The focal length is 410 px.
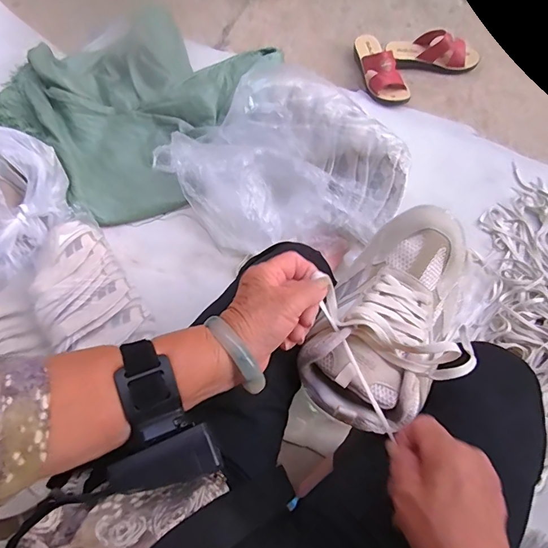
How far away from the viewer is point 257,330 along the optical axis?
11.78 inches

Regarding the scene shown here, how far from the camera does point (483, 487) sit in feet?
0.813

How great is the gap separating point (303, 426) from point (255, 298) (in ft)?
1.582

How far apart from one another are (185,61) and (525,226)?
0.914m

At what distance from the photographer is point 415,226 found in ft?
1.273

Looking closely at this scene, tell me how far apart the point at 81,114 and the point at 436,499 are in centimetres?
109.0

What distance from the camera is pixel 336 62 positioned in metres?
1.110

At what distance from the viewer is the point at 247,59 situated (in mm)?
1071

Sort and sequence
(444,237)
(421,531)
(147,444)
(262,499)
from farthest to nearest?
(444,237), (262,499), (147,444), (421,531)

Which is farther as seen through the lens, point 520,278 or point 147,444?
point 520,278

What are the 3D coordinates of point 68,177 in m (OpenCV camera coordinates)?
(-0.465, -0.220, 0.937)

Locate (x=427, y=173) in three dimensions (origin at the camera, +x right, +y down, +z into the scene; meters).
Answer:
(0.346, -0.228, 0.933)

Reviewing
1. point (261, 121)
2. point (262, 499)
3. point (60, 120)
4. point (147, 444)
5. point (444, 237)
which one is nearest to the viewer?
point (147, 444)

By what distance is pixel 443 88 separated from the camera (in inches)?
41.50

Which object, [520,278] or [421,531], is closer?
[421,531]

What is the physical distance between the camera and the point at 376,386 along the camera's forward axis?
1.161ft

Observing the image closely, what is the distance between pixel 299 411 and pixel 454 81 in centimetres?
91.5

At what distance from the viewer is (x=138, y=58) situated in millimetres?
1066

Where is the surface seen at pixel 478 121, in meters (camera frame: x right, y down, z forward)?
(0.499, -0.372, 1.009)

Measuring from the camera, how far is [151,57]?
106.1 cm

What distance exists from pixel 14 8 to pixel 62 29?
131mm

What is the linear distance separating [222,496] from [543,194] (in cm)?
93.5

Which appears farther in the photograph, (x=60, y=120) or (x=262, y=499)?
(x=60, y=120)
